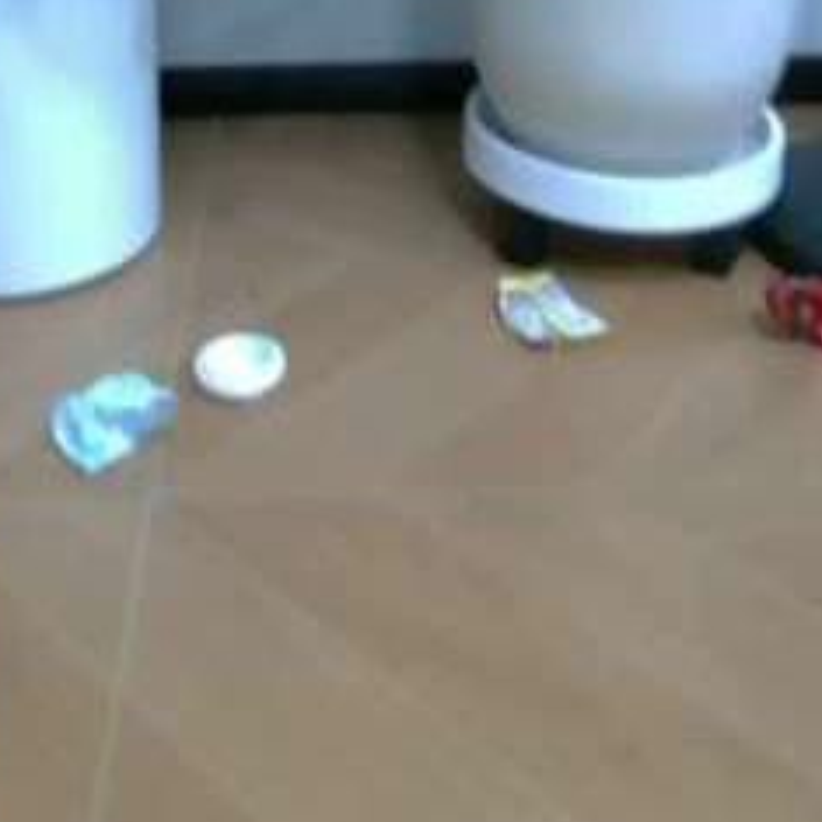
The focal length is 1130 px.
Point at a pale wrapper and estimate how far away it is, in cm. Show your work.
Pixel: (550, 309)
Edge pixels: (494, 306), (589, 306)
Size in the image = 589 - 494 = 95 px
Actual size ~ 10.5 cm
Depth = focal length * actual size / size in the image = 1130 * 10.5 / 95 = 124.9 cm
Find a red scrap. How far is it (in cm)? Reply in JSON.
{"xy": [816, 309], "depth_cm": 120.2}
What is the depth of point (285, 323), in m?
1.267
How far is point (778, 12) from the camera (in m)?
1.258
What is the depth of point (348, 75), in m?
1.772
